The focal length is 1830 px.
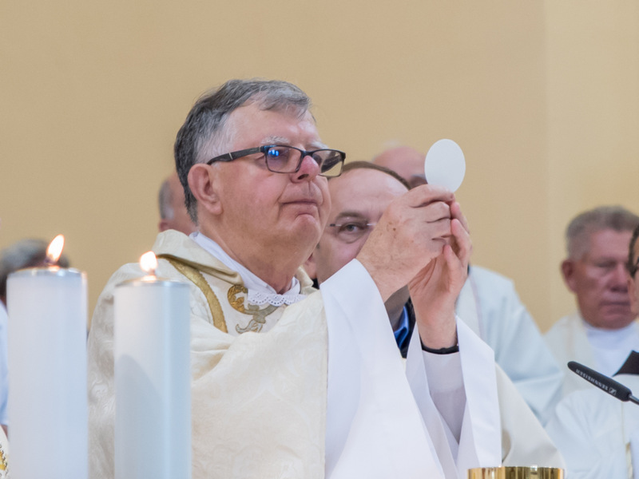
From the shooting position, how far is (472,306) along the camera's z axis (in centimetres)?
841

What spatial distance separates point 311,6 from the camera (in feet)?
33.1

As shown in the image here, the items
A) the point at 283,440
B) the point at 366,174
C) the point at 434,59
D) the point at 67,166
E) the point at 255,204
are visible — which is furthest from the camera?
the point at 434,59

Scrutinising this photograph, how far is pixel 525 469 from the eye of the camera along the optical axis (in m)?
2.34

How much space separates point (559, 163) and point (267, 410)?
27.6ft

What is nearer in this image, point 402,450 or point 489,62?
point 402,450

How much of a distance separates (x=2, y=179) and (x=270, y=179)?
11.9 feet

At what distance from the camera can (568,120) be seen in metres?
11.4

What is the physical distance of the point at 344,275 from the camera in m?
3.39

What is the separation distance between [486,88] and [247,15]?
85.2 inches

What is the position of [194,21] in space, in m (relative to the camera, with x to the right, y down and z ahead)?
(-0.63, -1.10, 9.21)

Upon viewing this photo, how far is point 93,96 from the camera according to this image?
8531 millimetres

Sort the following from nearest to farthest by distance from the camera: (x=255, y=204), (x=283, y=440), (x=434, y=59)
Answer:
(x=283, y=440) < (x=255, y=204) < (x=434, y=59)

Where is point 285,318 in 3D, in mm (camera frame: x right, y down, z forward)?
(-61, 141, 3266)

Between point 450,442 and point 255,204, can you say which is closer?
point 450,442

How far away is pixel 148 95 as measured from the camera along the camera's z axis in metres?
8.77

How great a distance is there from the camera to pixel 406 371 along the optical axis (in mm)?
4000

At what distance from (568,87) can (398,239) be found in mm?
8288

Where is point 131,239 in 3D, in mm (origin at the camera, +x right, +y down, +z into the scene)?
(-866, 2, 8406)

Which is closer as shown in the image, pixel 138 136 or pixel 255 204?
pixel 255 204

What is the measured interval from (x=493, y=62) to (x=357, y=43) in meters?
1.21

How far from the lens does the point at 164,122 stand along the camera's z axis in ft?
28.7

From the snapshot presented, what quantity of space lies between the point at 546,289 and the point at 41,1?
4003 mm
